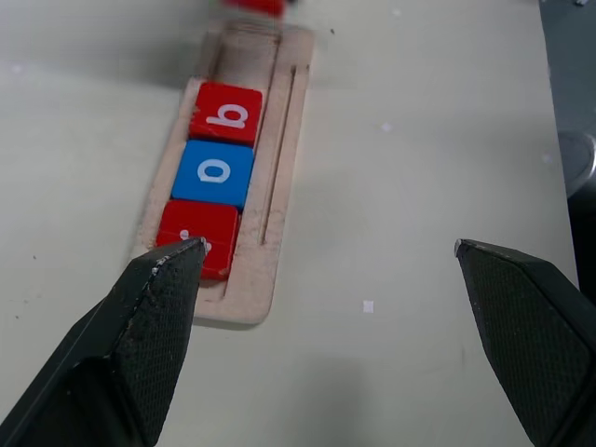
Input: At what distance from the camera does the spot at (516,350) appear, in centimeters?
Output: approx. 7.5 cm
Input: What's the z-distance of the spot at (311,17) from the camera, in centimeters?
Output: approx. 21.7 cm
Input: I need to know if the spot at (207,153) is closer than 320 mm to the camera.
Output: yes
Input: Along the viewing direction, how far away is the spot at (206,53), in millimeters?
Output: approx. 199 mm
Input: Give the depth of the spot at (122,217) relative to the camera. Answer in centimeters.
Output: approx. 15.8 cm
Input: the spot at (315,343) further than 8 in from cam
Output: no
